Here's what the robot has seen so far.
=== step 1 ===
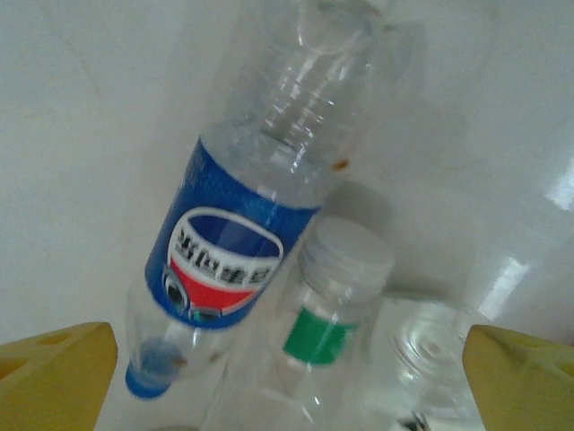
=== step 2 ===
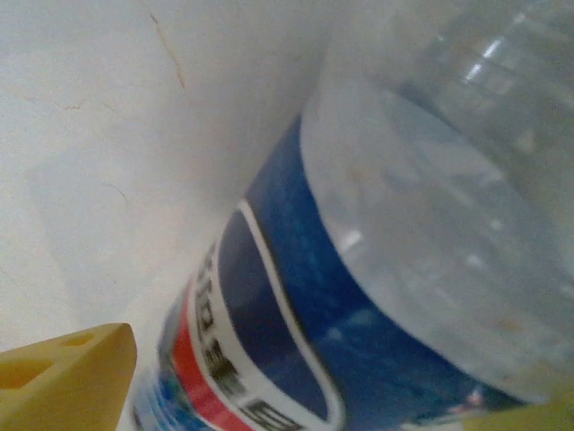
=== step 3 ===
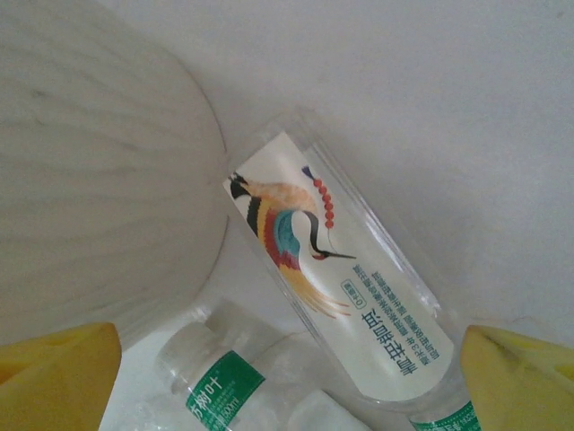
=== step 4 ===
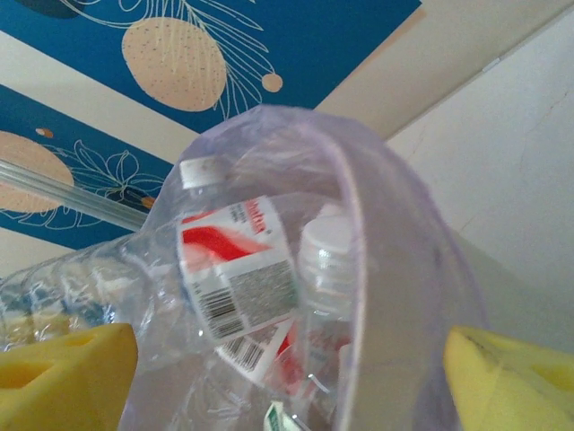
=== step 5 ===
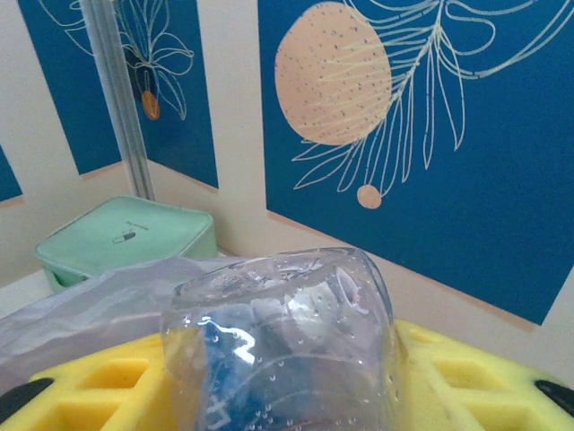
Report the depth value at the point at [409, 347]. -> Around 7.7 centimeters
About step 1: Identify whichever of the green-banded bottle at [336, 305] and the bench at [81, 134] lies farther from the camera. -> The bench
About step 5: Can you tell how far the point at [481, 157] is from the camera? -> Around 36.0 centimeters
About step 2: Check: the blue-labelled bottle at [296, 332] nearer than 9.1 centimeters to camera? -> Yes
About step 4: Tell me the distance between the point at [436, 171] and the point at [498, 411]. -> Around 47.0 centimeters
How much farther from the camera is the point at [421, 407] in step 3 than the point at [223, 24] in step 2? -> 5.8 centimeters
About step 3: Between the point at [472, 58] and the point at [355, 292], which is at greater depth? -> The point at [472, 58]
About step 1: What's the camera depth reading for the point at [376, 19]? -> Around 14.2 centimeters
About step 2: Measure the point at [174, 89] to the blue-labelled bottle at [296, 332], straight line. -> Around 8.2 centimeters
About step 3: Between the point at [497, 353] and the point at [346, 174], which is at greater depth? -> The point at [346, 174]
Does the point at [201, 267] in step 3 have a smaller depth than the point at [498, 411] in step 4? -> No
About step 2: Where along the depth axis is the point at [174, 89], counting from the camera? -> Around 10.6 centimeters
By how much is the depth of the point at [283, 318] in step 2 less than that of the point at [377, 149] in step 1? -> 10.1 centimeters
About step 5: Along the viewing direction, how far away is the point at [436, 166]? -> Around 39.4 centimeters
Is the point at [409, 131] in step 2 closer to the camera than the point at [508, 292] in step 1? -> Yes
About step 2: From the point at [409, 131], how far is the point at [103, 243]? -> Around 15.3 centimeters
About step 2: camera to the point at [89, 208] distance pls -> Around 15.8 centimeters
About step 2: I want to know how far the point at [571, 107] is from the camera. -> Around 6.6 centimeters
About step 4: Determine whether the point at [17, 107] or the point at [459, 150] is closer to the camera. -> The point at [459, 150]
